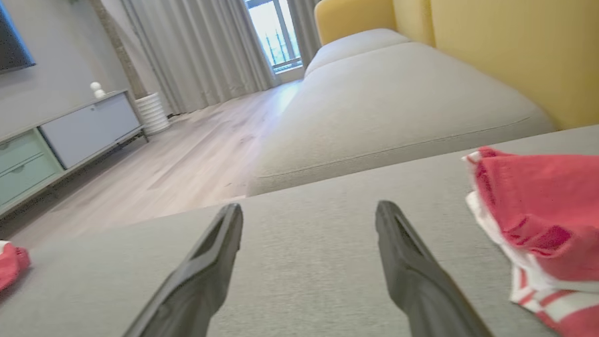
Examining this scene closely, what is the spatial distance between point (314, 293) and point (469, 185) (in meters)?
0.187

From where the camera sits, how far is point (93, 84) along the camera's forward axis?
2874 mm

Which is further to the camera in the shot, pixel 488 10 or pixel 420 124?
pixel 488 10

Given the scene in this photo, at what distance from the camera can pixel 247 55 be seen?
3.704 meters

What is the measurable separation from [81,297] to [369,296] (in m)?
0.297

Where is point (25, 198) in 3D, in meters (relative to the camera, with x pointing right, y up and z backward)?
(-1.614, -0.177, -1.913)

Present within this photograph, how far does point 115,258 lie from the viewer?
15.37 inches

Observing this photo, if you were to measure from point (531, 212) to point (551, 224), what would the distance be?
1.50 inches

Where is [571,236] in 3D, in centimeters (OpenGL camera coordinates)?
(13.7, -3.4, -15.8)

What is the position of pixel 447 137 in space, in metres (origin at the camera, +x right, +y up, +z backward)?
(0.242, 0.050, -0.538)

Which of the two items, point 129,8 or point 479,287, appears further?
point 129,8

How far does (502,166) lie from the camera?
23.4 cm

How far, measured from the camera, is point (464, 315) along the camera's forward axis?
0.065 m

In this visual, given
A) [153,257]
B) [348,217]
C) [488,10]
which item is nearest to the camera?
[348,217]

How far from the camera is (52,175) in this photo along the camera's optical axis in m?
2.112

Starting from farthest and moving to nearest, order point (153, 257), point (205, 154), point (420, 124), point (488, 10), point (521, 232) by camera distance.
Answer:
point (205, 154)
point (488, 10)
point (420, 124)
point (153, 257)
point (521, 232)

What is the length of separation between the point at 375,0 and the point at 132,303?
268.8cm

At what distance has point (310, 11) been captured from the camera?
3445 mm

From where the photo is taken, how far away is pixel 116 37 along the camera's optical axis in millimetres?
3166

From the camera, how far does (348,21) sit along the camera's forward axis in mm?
2621

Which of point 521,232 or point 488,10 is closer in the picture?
point 521,232

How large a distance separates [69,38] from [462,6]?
10.464ft

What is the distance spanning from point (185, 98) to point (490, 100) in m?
3.845
